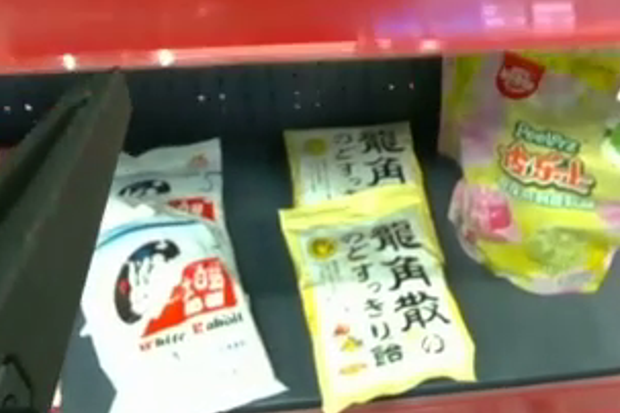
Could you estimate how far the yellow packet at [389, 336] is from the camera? 53.5cm.
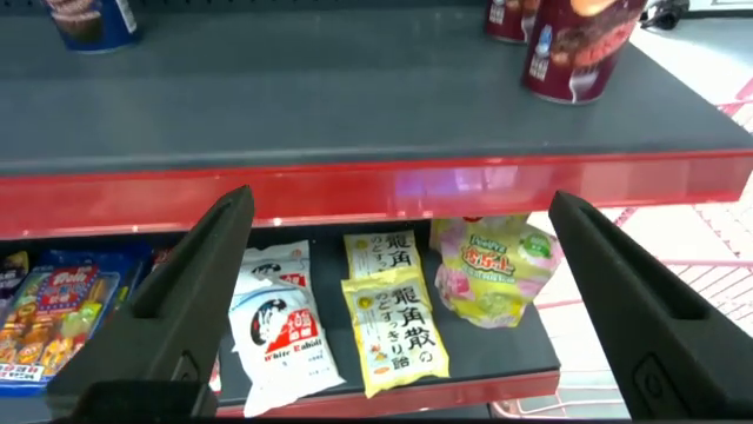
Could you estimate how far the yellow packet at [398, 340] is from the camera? 57.2cm.
